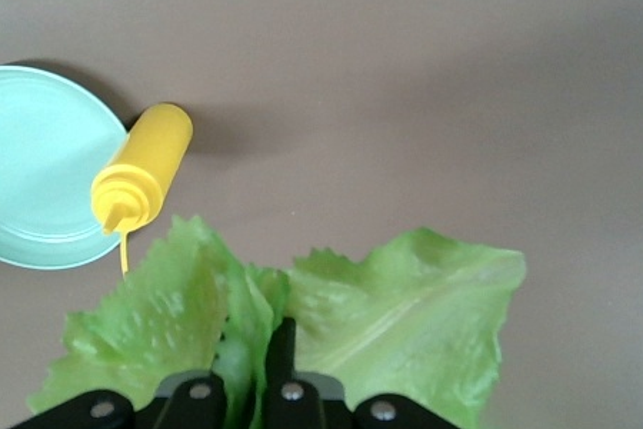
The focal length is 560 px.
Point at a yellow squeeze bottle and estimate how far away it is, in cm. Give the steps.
Position in the image: (132, 183)
Endpoints: (107, 166), (165, 197)
Size in the image = √((165 − 107)² + (197 − 166)²) = 66 px
Actual size ≈ 4.3 cm
Depth = focal length × actual size ÷ size in the image = 560 × 4.3 ÷ 66 = 36.5 cm
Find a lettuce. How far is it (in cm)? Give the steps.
Position in the image: (405, 319)
Endpoints: (65, 336), (499, 357)
Size in the image = √((499 − 65)² + (357 − 336)²) = 435 px
Actual size ≈ 12.5 cm
Depth = focal length × actual size ÷ size in the image = 560 × 12.5 ÷ 435 = 16.1 cm
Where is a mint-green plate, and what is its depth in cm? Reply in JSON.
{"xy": [12, 143], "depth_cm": 49.3}
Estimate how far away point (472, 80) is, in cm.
47.8
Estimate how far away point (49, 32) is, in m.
0.459
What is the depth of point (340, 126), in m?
0.493
